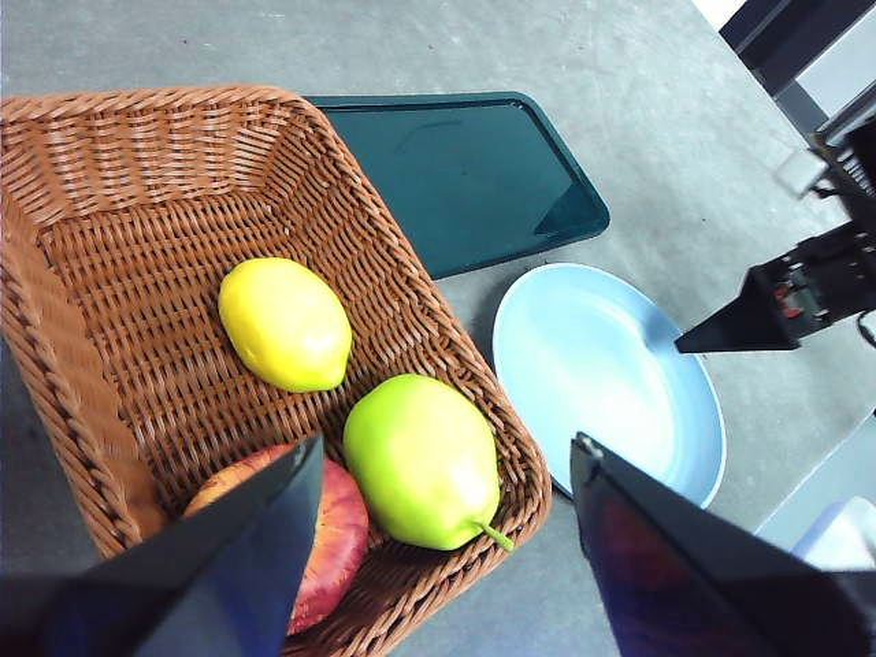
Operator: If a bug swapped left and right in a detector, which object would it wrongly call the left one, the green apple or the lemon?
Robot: The green apple
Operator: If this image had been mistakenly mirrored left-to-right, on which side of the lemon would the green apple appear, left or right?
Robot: Left
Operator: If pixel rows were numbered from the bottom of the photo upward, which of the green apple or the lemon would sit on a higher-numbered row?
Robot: The lemon
